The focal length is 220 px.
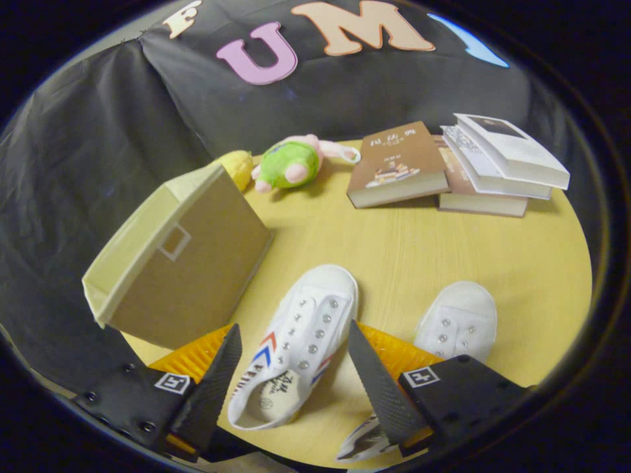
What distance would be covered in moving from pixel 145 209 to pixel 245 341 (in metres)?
0.338

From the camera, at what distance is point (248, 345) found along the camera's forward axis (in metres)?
0.264

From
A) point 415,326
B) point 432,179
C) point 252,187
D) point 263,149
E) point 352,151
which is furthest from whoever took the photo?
point 263,149

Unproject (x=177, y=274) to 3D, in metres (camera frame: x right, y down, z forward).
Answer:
(-0.161, 0.050, 0.212)

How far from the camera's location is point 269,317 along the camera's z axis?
286mm

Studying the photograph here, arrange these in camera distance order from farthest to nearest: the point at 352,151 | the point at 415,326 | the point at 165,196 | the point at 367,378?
the point at 352,151, the point at 165,196, the point at 415,326, the point at 367,378

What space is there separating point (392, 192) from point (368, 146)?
0.744ft

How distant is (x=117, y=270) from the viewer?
0.266 metres

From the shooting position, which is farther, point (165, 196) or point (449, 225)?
point (165, 196)

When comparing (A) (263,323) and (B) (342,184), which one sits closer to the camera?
(A) (263,323)

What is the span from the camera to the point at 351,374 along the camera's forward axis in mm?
200

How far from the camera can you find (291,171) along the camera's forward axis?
393 mm

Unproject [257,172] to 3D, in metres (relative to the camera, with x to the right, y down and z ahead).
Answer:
(-0.144, -0.187, 0.510)

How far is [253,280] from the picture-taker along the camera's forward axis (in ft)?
1.127

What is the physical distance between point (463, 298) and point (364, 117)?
2.434 feet

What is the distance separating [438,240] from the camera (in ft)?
0.918

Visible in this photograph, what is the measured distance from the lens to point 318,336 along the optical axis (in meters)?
0.183

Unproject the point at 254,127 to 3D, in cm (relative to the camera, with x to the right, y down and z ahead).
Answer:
(-25.1, -54.2, 79.2)

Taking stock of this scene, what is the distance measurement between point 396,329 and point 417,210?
0.709 feet

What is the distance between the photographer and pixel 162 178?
2.410ft

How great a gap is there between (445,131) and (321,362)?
560 mm

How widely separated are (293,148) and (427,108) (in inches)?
20.32

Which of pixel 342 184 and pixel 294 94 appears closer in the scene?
pixel 342 184
